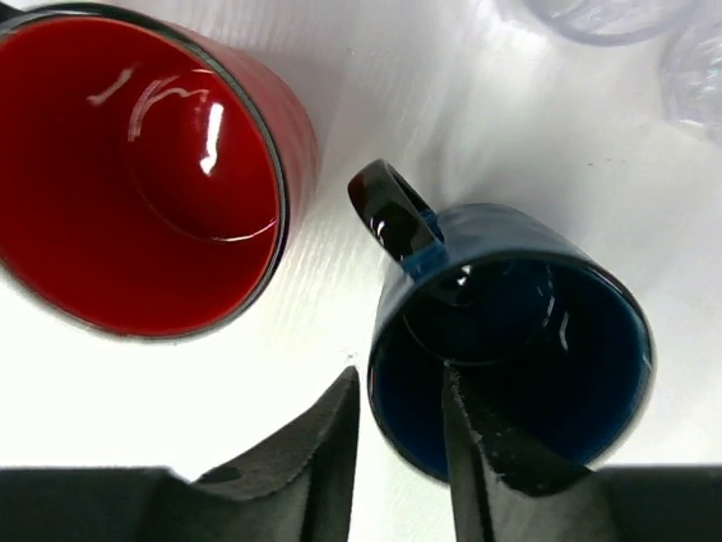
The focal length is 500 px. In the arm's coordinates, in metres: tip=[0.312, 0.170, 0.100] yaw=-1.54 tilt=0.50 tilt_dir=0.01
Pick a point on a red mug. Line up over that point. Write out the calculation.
Red mug: at (160, 156)
Where the gripper would land: (398, 282)
Gap right in the image ≈ -0.096 m
Gap up in the image ≈ 0.059 m
Image right, in the arm's axes = (cos(yaw), sin(yaw)) = (cos(-1.54), sin(-1.54)) = (0.031, -1.000)
Image up, in the arm's axes = (-sin(yaw), cos(yaw)) = (1.000, 0.031)
Move = gap right × image right + gap up × image up = -0.096 × (0.031, -1.000) + 0.059 × (1.000, 0.031) = (0.056, 0.098) m
Goal = tip + move = (0.312, 0.170) + (0.056, 0.098) = (0.368, 0.268) m
Length of the move = √(0.056² + 0.098²) = 0.113 m
Lined up to begin with (within 0.02 m)? 0.113 ≥ 0.02, so no
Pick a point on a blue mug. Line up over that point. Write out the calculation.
Blue mug: at (491, 296)
Where the gripper would land: (398, 282)
Gap right in the image ≈ 0.043 m
Gap up in the image ≈ -0.004 m
Image right, in the arm's axes = (cos(yaw), sin(yaw)) = (cos(-1.54), sin(-1.54)) = (0.031, -1.000)
Image up, in the arm's axes = (-sin(yaw), cos(yaw)) = (1.000, 0.031)
Move = gap right × image right + gap up × image up = 0.043 × (0.031, -1.000) + (-0.004) × (1.000, 0.031) = (-0.003, -0.043) m
Goal = tip + move = (0.312, 0.170) + (-0.003, -0.043) = (0.309, 0.127) m
Length of the move = √((-0.003)² + (-0.043)²) = 0.043 m
Lined up to begin with (within 0.02 m)? 0.043 ≥ 0.02, so no
